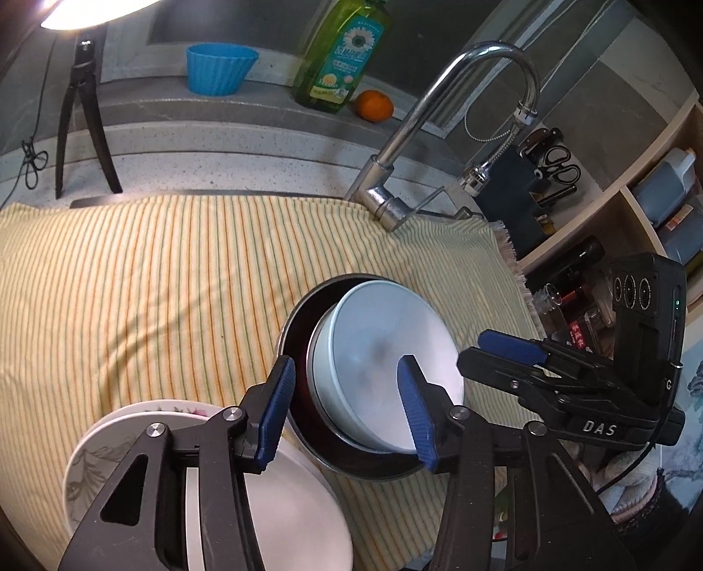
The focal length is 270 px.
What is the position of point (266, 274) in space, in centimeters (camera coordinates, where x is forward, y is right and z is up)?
(24.3, -7.4, 1.6)

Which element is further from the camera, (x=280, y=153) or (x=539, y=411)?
(x=280, y=153)

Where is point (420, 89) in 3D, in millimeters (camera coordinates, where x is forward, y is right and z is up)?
(513, 181, 499)

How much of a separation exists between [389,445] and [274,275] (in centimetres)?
17.9

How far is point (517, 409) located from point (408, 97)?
0.682 meters

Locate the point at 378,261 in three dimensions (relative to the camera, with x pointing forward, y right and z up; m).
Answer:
(0.318, 0.038, 0.036)

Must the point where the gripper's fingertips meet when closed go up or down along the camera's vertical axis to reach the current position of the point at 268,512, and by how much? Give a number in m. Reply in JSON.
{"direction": "down", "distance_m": 0.115}

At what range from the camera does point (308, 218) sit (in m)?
0.307

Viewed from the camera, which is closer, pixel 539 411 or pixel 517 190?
pixel 539 411

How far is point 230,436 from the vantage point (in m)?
0.066

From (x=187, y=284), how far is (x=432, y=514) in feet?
1.041

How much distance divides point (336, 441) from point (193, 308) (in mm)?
150

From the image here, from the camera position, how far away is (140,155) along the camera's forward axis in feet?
0.894

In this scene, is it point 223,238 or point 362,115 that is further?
point 362,115

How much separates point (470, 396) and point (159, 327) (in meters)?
0.329

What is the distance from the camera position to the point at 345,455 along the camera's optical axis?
0.434ft

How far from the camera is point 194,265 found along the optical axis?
0.699ft

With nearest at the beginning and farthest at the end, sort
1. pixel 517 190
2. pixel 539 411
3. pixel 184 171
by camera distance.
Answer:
pixel 539 411
pixel 184 171
pixel 517 190

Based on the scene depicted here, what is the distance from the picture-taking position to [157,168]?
27.7 centimetres

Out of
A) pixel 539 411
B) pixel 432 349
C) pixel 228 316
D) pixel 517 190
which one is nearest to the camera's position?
pixel 539 411

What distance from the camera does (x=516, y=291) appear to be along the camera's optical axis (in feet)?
1.478

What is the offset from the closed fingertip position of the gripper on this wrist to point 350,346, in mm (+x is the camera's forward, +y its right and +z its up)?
(19, 2, 4)

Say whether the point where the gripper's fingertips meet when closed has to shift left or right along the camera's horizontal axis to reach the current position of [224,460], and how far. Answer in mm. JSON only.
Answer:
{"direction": "left", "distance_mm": 31}

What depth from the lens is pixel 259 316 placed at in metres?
0.218

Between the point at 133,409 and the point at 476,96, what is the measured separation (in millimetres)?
805

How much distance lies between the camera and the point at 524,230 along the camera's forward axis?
1.620ft

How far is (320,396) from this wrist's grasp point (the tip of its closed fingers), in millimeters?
28
